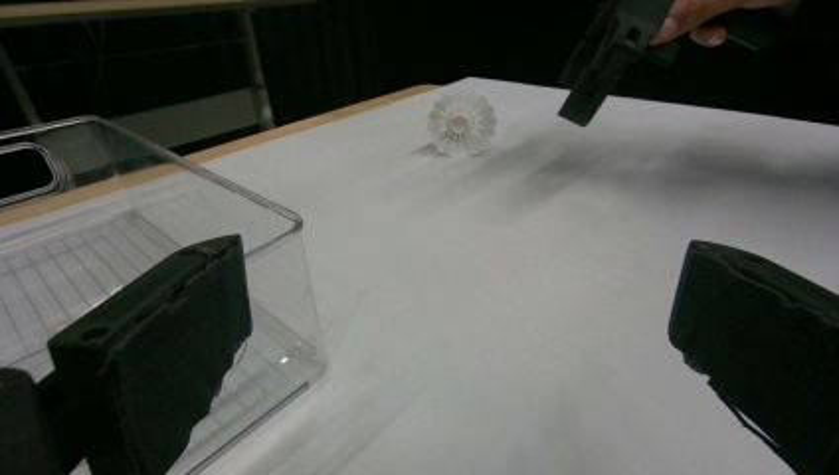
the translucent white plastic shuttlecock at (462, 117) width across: 64 mm
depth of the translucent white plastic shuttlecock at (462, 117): 417 mm
